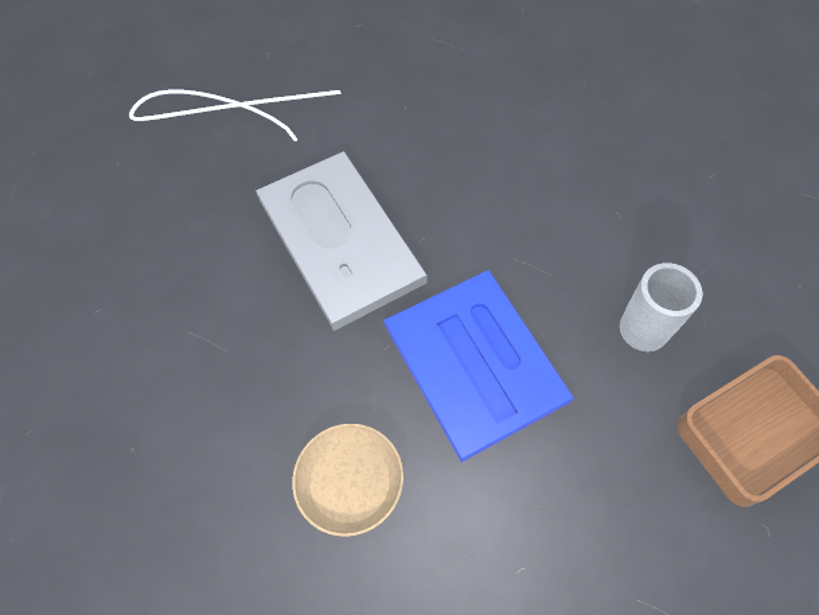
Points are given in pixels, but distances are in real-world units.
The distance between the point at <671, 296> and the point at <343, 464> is 261 mm.
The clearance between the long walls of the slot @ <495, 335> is 15 mm.
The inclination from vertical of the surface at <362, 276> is 90 deg.
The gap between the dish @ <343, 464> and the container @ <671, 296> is 189 mm.
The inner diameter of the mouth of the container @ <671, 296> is 33 mm.
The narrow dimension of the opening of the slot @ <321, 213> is 32 mm.
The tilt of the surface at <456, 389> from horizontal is 0 deg.
